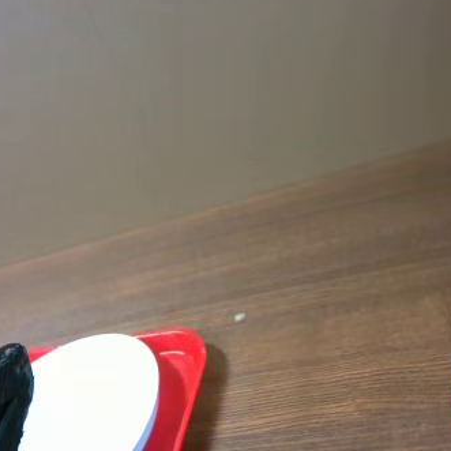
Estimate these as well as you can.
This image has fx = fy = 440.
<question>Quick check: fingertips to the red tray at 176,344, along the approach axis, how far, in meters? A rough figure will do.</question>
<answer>approximately 0.23 m</answer>
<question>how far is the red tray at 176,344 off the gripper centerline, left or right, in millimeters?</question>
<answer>61 mm left</answer>
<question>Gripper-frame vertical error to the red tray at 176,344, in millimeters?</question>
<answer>202 mm down</answer>
